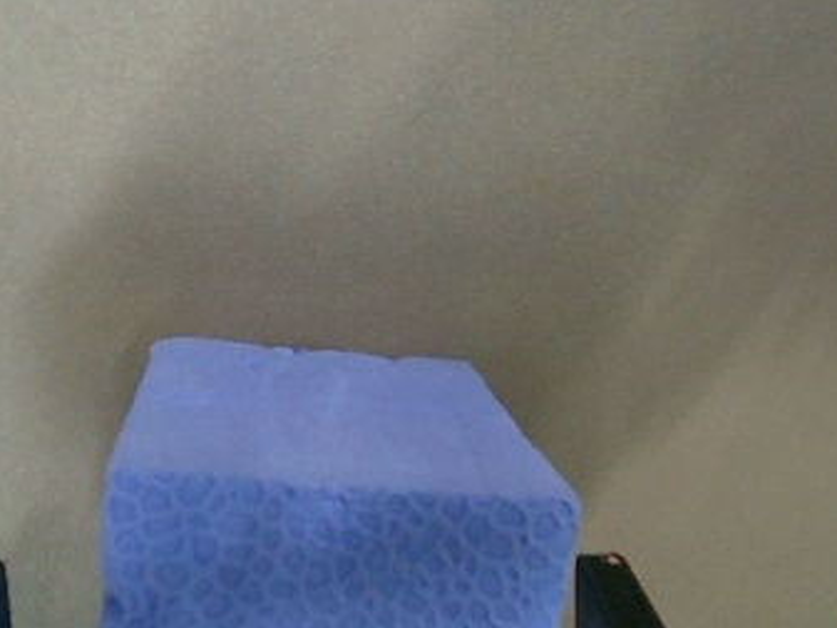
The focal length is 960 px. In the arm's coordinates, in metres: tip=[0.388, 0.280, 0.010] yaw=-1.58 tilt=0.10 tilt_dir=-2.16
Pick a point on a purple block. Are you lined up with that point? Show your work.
Purple block: pixel (334, 611)
Where the gripper would land: (295, 567)
Offset right in the picture ~ 0.004 m
Offset up in the picture ~ 0.021 m (measured in the arm's xy plane; from this camera angle, the point appears below the landing spot)
Picture right, in the arm's axes = (cos(yaw), sin(yaw)) = (cos(-1.58), sin(-1.58)) = (-0.009, -1.000)
Picture up, in the arm's axes = (-sin(yaw), cos(yaw)) = (1.000, -0.009)
Move = offset right * picture right + offset up * picture up = 0.004 * (-0.009, -1.000) + 0.021 * (1.000, -0.009) = (0.021, -0.004) m
Goal = tip + move = (0.388, 0.280) + (0.021, -0.004) = (0.409, 0.276) m
Length of the move = sqrt(0.021**2 + (-0.004)**2) = 0.021 m
Lined up (within 0.02 m)? 0.021 >= 0.02, so no
